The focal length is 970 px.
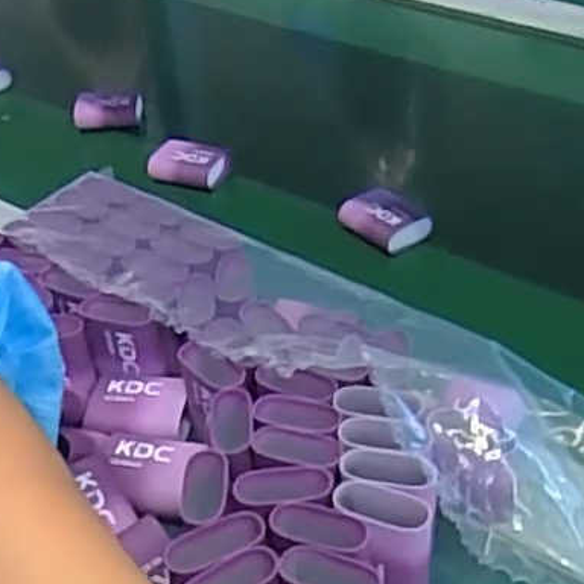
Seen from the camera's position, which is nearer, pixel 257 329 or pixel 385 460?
pixel 385 460

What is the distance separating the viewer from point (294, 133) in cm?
119.6

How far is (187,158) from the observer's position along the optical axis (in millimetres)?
595

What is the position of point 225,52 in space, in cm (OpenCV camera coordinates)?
(-6.7, -24.6, 101.0)

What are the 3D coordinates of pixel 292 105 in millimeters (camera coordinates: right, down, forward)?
(1, -212, 1115)

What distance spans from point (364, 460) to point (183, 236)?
0.541 feet

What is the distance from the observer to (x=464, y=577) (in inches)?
13.67

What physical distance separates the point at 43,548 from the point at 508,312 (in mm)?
327

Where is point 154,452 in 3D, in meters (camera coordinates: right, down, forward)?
(-0.055, 0.064, 0.387)

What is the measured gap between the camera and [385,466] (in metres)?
0.340

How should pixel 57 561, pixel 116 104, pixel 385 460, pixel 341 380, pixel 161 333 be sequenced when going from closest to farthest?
pixel 57 561
pixel 385 460
pixel 341 380
pixel 161 333
pixel 116 104

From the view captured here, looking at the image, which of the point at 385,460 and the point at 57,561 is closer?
the point at 57,561

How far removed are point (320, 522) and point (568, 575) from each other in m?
0.088

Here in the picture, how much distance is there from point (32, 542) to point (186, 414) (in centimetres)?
18.3

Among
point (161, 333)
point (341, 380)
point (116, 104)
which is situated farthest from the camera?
point (116, 104)

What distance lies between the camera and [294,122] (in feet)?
3.836

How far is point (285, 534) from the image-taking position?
32.0cm

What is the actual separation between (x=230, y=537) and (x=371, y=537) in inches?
1.86

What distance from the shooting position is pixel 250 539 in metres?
0.321

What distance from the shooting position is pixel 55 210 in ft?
1.615

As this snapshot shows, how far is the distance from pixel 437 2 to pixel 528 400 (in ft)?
1.683

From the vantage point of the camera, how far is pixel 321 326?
0.396m

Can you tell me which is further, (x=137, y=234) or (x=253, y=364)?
(x=137, y=234)
